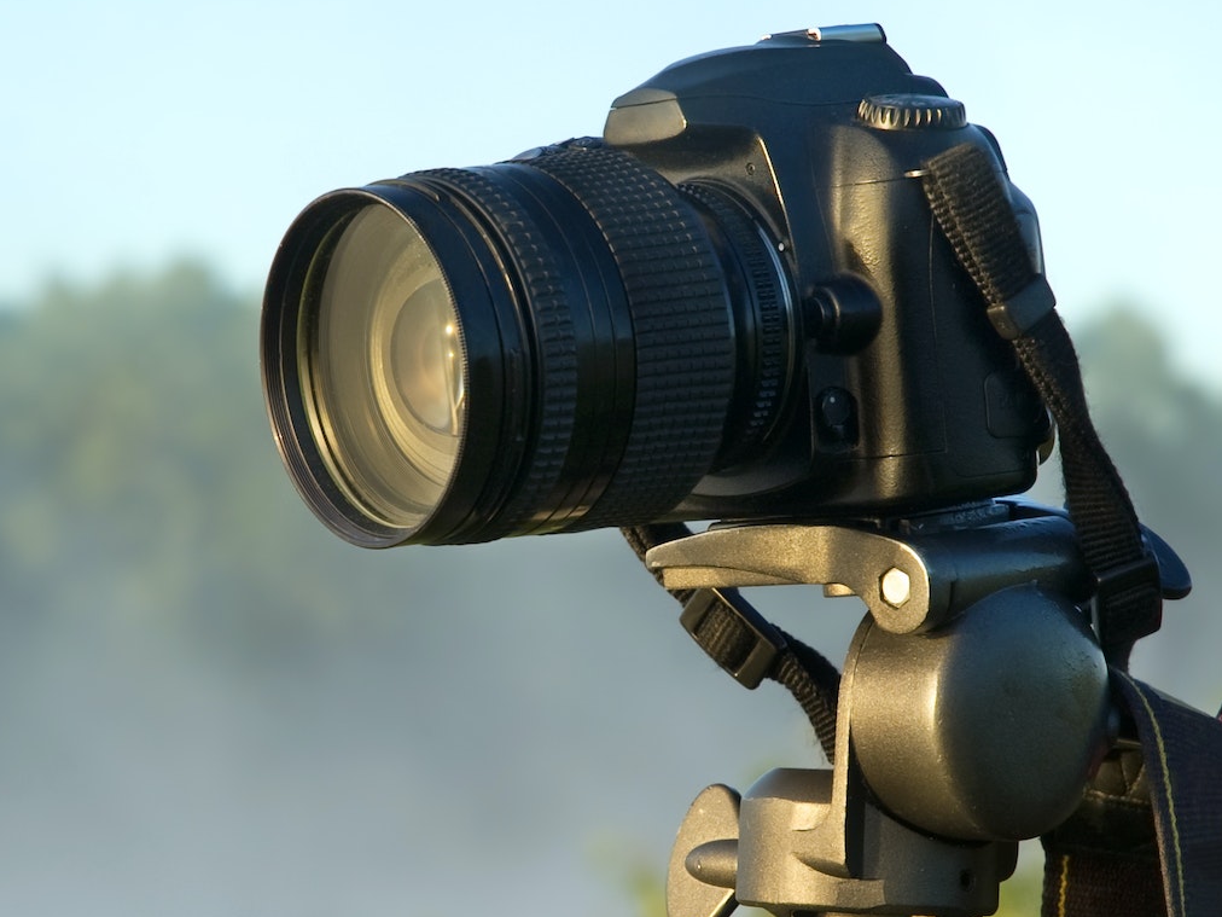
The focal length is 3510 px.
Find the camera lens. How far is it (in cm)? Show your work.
Location: (522, 344)
Edges: (261, 378), (787, 311)
Size in pixels = √((787 − 261)² + (378 − 311)²) = 530 px
Physical size ≈ 11.5 cm
Distance = focal length × physical size / size in pixels = 3510 × 11.5 / 530 = 76.2 cm
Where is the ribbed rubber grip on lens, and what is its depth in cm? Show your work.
Location: (655, 325)
Edges: (630, 156), (679, 499)
Size in pixels = √((679 − 630)² + (499 − 156)²) = 346 px
Physical size ≈ 7.5 cm
Distance = focal length × physical size / size in pixels = 3510 × 7.5 / 346 = 76.1 cm
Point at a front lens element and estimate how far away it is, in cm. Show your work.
Location: (384, 366)
Edges: (370, 204), (401, 526)
Size in pixels = √((401 − 370)² + (526 − 204)²) = 323 px
Physical size ≈ 7.2 cm
Distance = focal length × physical size / size in pixels = 3510 × 7.2 / 323 = 78.2 cm
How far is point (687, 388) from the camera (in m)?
0.758
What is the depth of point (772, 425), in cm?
78.4
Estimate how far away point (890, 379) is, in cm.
78.0
